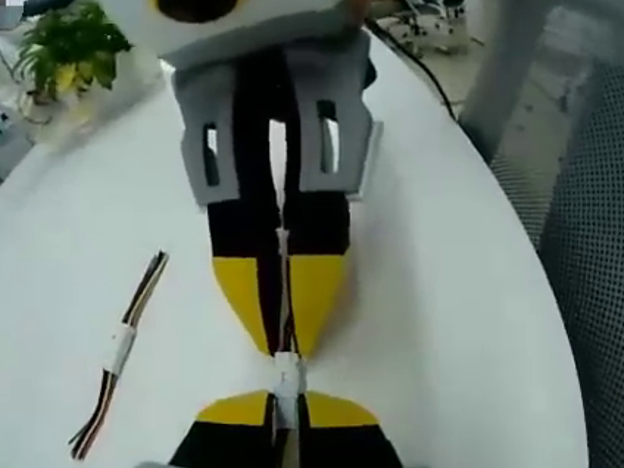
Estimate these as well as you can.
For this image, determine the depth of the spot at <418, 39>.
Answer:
approximately 2.860m
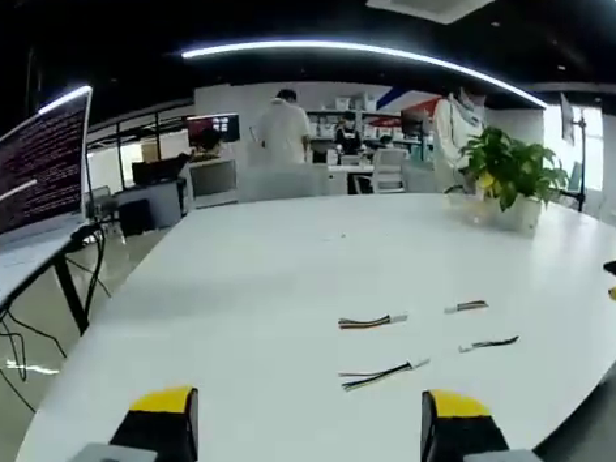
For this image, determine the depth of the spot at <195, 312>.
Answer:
approximately 0.370m
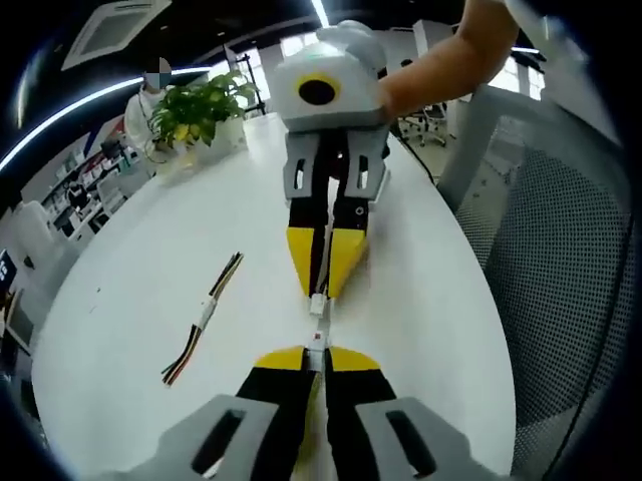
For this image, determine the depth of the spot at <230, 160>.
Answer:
approximately 0.549m
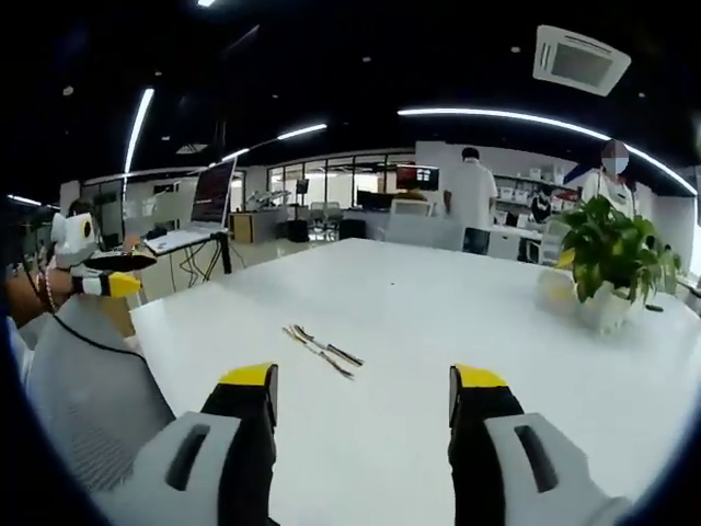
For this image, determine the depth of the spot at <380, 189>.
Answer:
approximately 5.954m
